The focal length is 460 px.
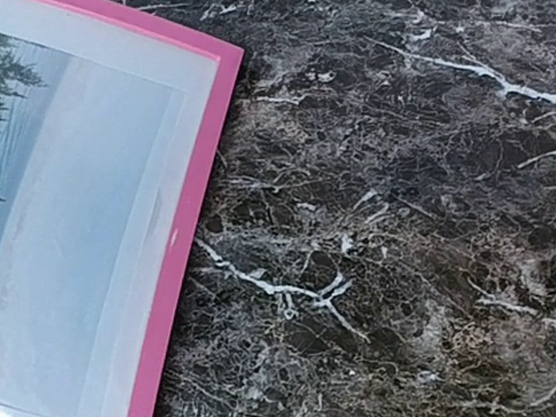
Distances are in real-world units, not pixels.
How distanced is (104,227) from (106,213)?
12 mm

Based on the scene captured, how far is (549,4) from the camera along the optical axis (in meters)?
0.392

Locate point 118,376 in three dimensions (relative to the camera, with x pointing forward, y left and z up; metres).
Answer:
(0.338, 0.129, -0.135)

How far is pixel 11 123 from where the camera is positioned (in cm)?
33.5

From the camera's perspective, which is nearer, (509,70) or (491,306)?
(491,306)

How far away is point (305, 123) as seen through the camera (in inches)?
16.02

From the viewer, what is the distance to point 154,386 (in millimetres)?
342

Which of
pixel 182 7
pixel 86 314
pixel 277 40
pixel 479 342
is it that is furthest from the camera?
pixel 182 7

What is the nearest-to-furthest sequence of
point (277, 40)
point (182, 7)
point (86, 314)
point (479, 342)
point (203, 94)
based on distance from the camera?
point (479, 342), point (86, 314), point (203, 94), point (277, 40), point (182, 7)

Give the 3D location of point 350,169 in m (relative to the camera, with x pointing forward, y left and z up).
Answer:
(0.381, -0.061, 0.033)

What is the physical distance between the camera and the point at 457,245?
13.24 inches

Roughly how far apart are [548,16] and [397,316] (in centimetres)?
34.1

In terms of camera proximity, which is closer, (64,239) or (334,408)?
(334,408)

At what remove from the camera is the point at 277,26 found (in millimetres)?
459

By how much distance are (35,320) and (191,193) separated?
17.0cm

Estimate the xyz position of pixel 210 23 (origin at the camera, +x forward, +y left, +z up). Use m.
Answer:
(0.486, 0.075, 0.210)

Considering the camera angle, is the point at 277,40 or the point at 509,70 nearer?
the point at 509,70

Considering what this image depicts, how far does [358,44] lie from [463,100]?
0.382 ft

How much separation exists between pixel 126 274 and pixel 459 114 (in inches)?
12.37

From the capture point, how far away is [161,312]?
36.1cm

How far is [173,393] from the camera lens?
1.143 ft

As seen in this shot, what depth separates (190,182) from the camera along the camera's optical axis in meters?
0.393

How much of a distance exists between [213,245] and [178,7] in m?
0.309
